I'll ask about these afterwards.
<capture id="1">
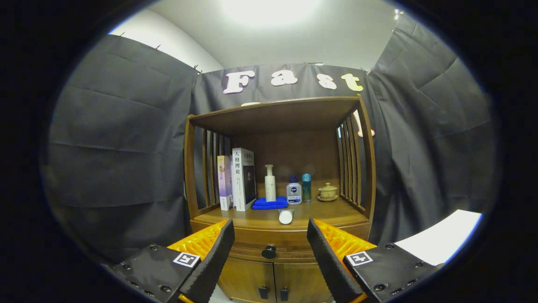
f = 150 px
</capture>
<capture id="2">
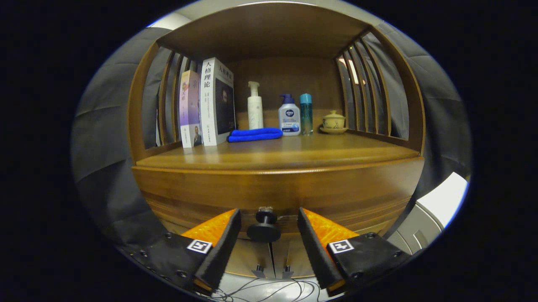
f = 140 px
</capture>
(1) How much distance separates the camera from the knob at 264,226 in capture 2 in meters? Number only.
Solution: 0.113
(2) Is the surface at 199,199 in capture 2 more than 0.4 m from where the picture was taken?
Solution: No.
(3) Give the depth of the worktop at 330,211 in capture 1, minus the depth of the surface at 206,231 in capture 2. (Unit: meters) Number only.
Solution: 0.364
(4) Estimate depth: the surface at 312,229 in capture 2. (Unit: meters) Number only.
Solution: 0.097
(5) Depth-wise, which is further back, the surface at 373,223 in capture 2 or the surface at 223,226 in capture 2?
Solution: surface at 373,223 in capture 2
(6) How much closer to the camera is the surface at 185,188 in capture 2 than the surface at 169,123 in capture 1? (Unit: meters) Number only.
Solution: 0.789
